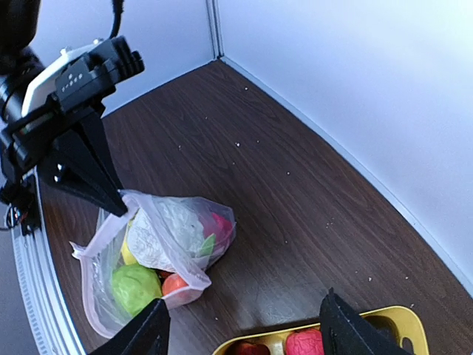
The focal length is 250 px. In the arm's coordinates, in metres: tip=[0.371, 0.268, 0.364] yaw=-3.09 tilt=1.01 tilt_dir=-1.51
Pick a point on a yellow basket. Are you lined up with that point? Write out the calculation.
Yellow basket: pixel (406, 325)
Where the gripper would land if lowered straight down: (250, 323)
Offset right in the image ≈ 0.239 m
Offset up in the image ≈ -0.040 m
Image right, in the arm's axes = (cos(yaw), sin(yaw)) = (cos(-3.09), sin(-3.09)) = (-0.999, -0.052)
Image up, in the arm's axes = (-sin(yaw), cos(yaw)) = (0.052, -0.999)
Move = offset right × image right + offset up × image up = 0.239 × (-0.999, -0.052) + (-0.040) × (0.052, -0.999) = (-0.241, 0.028) m
Goal = tip + move = (0.371, 0.268) + (-0.241, 0.028) = (0.130, 0.296) m
Distance to move = √((-0.241)² + 0.028²) = 0.243 m
Lined up (within 0.02 m)? 0.243 ≥ 0.02, so no
